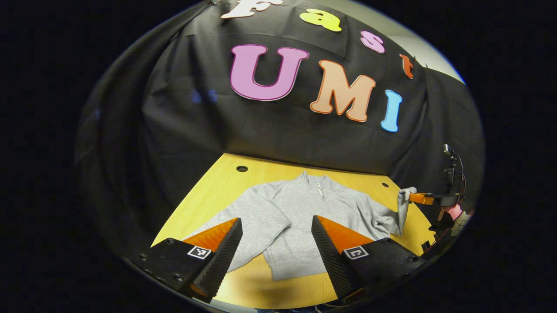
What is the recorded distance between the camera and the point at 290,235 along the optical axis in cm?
31.2

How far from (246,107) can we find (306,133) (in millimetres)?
298

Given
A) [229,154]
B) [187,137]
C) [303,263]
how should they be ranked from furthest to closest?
[229,154], [187,137], [303,263]

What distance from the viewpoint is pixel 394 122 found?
0.547 metres

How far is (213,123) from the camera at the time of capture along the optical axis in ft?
1.945

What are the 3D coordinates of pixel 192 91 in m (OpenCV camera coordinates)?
(-0.393, -0.357, 0.470)

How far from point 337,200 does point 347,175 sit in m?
0.268

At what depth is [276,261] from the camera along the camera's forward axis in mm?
233

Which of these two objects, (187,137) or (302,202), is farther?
(187,137)

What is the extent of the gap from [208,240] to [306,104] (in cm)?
60.2

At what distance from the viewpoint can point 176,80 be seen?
40.1 centimetres

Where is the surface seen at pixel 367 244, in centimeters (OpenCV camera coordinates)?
(6.1, 6.7, 6.4)

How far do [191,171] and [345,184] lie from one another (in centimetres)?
77.8

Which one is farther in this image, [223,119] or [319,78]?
[223,119]

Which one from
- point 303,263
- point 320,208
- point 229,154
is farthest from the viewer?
point 229,154

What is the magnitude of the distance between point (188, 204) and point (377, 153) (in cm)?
91.5

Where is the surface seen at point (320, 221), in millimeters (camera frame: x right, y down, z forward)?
(41, 70, 122)

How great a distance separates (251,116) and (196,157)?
1.175 feet

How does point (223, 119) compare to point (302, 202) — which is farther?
point (223, 119)

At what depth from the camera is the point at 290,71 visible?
0.465 meters

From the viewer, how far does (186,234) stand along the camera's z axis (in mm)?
244

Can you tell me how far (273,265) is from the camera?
222 millimetres

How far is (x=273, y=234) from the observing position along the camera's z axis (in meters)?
0.298
